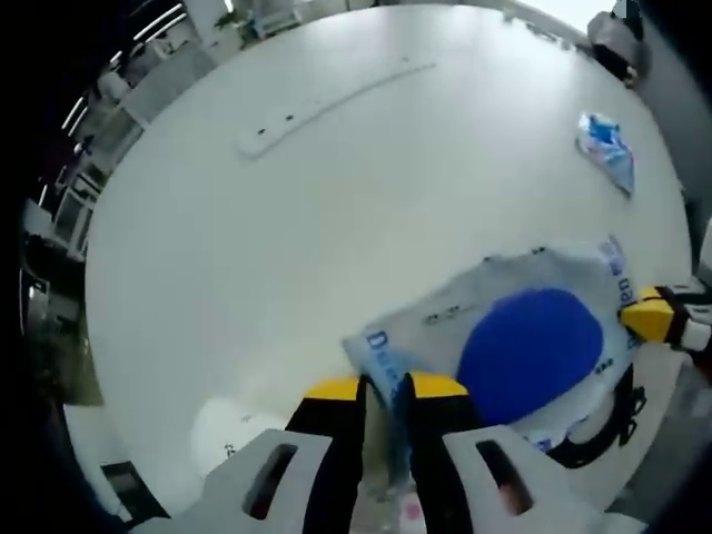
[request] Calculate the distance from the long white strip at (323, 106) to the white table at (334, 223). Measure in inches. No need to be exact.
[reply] about 6 inches
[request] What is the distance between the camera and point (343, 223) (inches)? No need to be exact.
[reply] about 6 inches
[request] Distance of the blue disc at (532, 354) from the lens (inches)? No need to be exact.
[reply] about 4 inches
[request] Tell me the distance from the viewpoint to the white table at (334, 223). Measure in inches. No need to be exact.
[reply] about 6 inches
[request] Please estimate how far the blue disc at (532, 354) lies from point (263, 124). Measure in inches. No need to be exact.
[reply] about 13 inches
